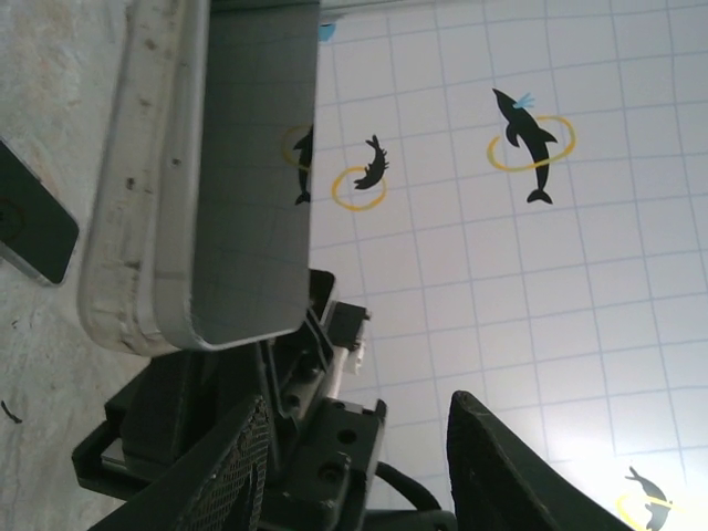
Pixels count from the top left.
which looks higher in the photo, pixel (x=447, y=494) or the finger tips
the finger tips

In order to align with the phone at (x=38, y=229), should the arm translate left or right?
left

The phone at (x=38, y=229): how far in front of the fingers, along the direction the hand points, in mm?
258 millimeters

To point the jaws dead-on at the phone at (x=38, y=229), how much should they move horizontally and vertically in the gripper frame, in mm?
262 millimeters to the left and 62 millimeters down

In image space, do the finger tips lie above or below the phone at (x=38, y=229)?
below

